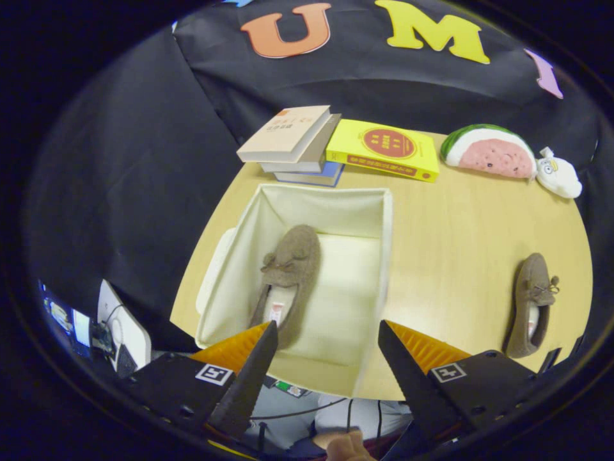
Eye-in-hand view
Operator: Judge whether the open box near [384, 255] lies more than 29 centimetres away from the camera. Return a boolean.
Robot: False
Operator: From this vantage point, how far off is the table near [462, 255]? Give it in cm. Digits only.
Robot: 31.3
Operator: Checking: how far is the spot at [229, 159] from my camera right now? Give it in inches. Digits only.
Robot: 35.7
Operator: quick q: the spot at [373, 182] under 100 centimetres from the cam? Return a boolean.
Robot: True
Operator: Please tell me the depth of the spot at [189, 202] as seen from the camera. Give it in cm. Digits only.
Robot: 78.4
